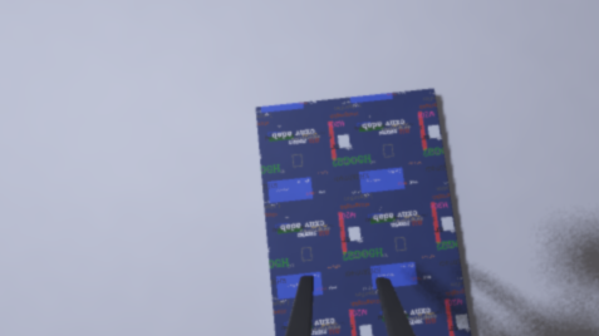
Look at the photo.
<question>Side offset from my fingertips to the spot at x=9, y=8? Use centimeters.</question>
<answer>26.7 cm to the left</answer>
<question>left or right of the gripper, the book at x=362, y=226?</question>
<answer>right</answer>
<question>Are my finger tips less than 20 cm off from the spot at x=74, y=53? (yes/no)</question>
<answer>no</answer>
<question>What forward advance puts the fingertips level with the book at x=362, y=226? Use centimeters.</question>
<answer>9.6 cm</answer>
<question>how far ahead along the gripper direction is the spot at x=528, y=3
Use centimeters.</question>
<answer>16.9 cm</answer>
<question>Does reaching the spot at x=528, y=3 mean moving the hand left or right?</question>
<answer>right</answer>
